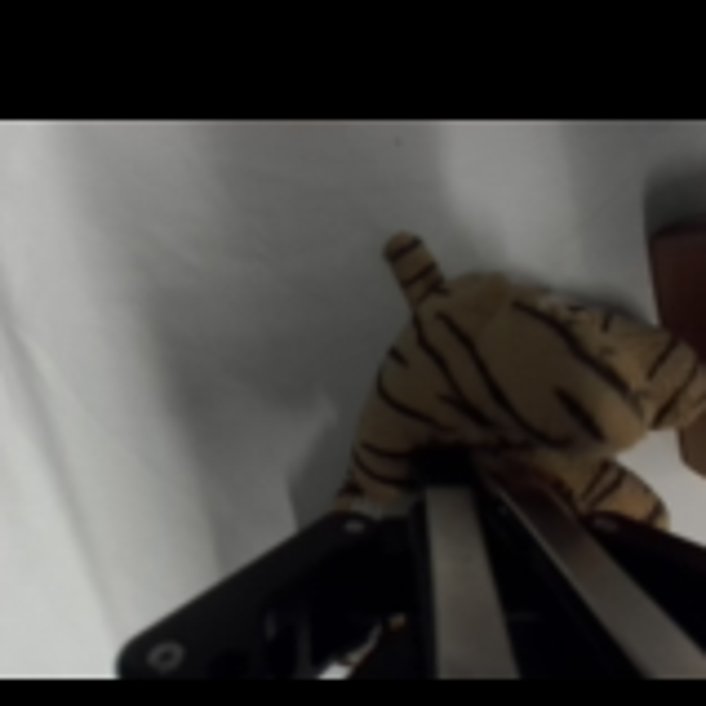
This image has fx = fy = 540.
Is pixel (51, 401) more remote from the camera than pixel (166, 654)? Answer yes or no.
yes
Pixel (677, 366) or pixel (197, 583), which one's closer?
pixel (677, 366)
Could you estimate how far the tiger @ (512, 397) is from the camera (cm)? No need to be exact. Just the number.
14
